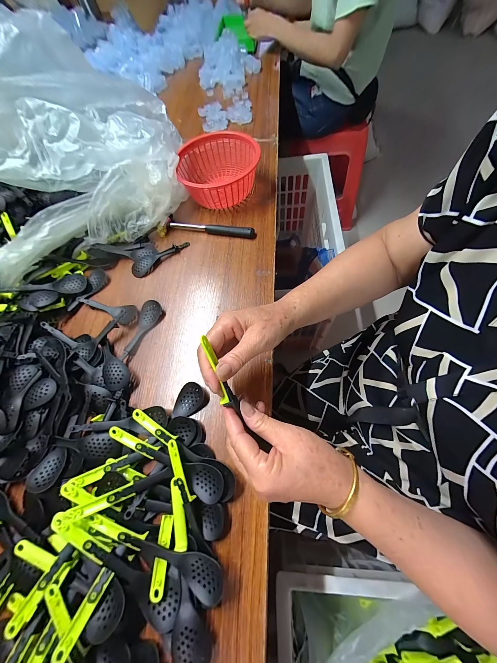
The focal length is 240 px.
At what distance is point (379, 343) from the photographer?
423 millimetres

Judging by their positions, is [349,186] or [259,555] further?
[349,186]

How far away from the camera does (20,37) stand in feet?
1.30

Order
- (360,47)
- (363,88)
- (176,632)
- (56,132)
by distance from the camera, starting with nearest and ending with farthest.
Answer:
(176,632) → (56,132) → (360,47) → (363,88)

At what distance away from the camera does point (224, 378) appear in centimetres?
24.5

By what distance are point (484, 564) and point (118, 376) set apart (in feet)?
1.50

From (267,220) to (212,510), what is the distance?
0.51 meters

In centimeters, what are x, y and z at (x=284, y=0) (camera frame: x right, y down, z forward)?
(13.5, -122.8, 89.5)

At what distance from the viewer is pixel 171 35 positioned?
2.742 feet

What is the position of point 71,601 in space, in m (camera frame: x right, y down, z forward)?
(-0.199, 0.303, 0.271)

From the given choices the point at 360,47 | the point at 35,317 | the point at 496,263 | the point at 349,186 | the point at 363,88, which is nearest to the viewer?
the point at 496,263

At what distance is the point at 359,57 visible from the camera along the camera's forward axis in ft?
2.57

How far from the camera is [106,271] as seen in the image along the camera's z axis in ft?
1.64

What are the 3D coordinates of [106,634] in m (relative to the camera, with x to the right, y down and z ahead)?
(-0.144, 0.308, 0.245)

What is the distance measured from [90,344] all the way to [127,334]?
59mm

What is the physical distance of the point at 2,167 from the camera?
365 mm

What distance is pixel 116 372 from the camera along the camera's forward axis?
0.38 m

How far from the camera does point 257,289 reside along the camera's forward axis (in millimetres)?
446

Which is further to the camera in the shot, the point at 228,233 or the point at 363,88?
the point at 363,88

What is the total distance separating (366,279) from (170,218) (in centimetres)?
42.4

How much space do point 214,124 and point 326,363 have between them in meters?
0.71

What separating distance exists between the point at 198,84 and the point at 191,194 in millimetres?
552

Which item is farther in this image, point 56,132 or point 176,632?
point 56,132
